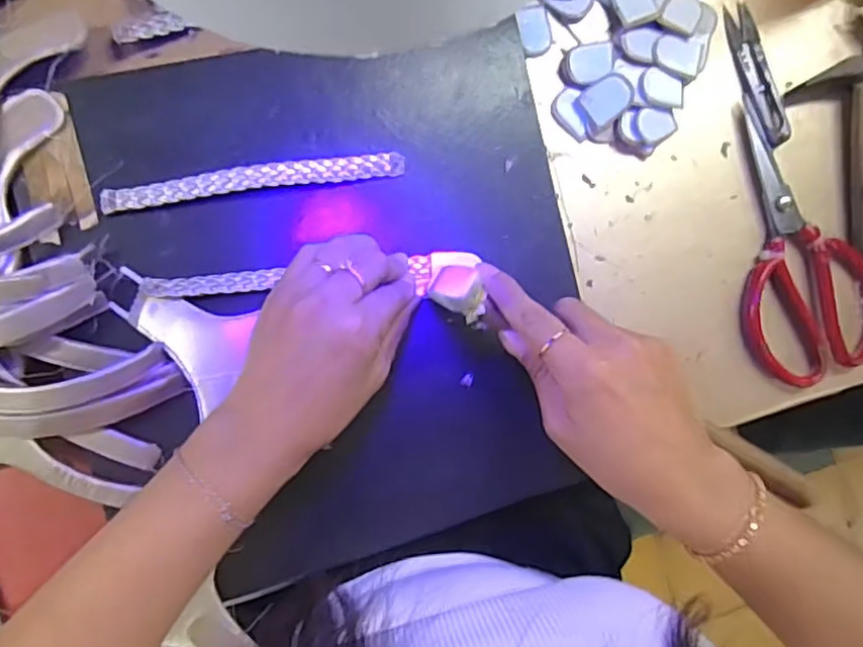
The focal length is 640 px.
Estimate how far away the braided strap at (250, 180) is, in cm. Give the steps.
Edges: (99, 200), (404, 159)
Real size ~ 17.7 cm
Size in the image = sqrt((404 - 99)**2 + (200 - 159)**2) = 308 px
Distance = focal length * real size / size in the image = 640 * 17.7 / 308 = 36.8 cm
